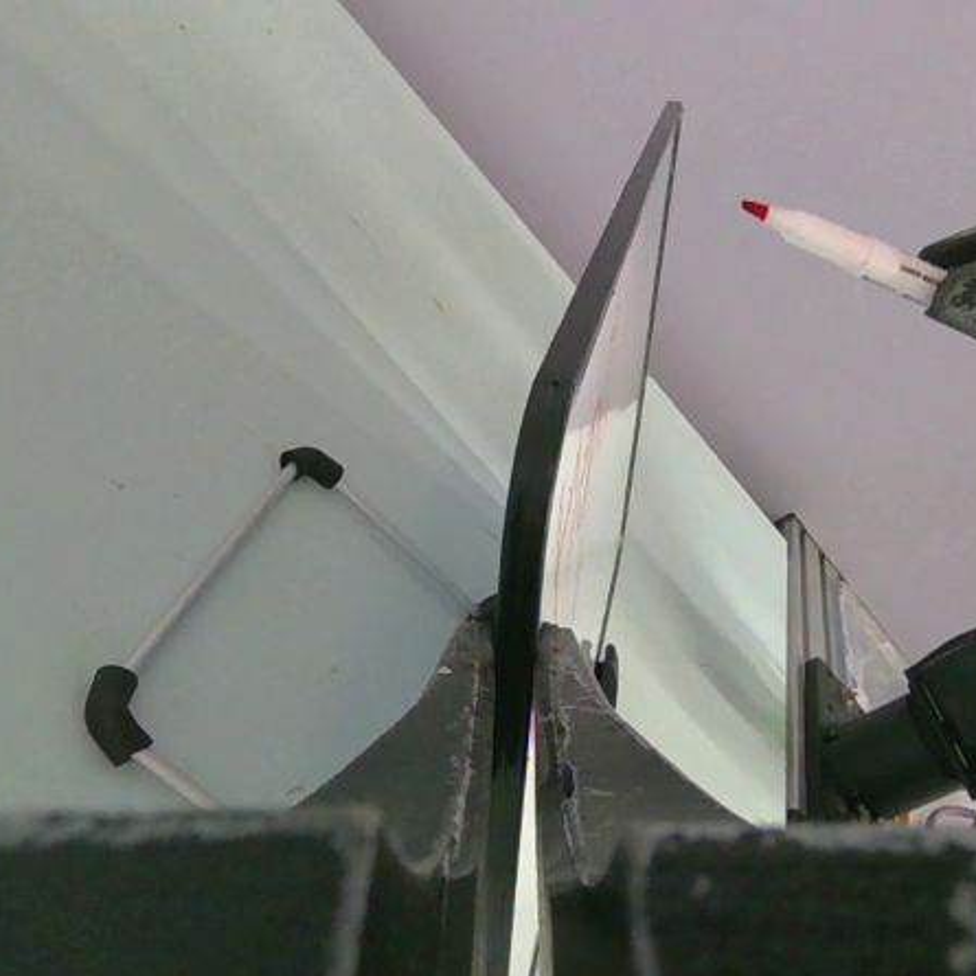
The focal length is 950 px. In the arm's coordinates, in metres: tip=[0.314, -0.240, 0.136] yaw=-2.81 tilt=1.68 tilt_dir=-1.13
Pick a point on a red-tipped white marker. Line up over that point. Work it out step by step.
Red-tipped white marker: pixel (849, 251)
Where the gripper would land: (92, 942)
Gap right in the image ≈ 0.052 m
Gap up in the image ≈ 0.125 m
Image right, in the arm's axes = (cos(yaw), sin(yaw)) = (cos(-2.81), sin(-2.81)) = (-0.946, -0.326)
Image up, in the arm's axes = (-sin(yaw), cos(yaw)) = (0.326, -0.946)
Move = gap right × image right + gap up × image up = 0.052 × (-0.946, -0.326) + 0.125 × (0.326, -0.946) = (-0.008, -0.135) m
Target = tip + move = (0.314, -0.240) + (-0.008, -0.135) = (0.306, -0.375) m
Length of the move = √((-0.008)² + (-0.135)²) = 0.135 m
Lined up before the move (within 0.02 m)? 0.135 ≥ 0.02, so no
